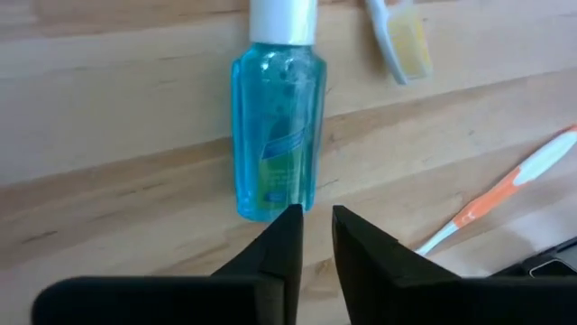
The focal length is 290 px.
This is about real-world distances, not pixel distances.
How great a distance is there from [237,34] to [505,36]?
0.140 m

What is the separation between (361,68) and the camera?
13.0 centimetres

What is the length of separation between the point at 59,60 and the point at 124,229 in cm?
6.9

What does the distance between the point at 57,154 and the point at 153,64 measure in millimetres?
47

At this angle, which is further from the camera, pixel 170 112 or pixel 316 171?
pixel 316 171

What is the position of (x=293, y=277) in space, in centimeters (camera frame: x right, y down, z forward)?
(0.1, 2.7, 7.1)

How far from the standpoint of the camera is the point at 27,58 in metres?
0.089

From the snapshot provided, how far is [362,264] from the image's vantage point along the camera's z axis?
73 mm

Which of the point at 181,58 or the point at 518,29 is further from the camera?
the point at 518,29

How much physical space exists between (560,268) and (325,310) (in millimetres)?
244

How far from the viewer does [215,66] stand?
0.356ft

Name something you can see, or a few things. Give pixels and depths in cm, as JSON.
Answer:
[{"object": "small blue bottle", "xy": [274, 119], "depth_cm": 10.5}]

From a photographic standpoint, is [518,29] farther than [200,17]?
Yes

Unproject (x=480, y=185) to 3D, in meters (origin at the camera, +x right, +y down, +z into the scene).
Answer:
(0.132, 0.014, 0.201)

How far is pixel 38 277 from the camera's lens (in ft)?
0.395

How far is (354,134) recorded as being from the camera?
0.144 metres

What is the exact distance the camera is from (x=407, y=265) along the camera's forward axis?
0.063 m

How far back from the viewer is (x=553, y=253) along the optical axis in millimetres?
297
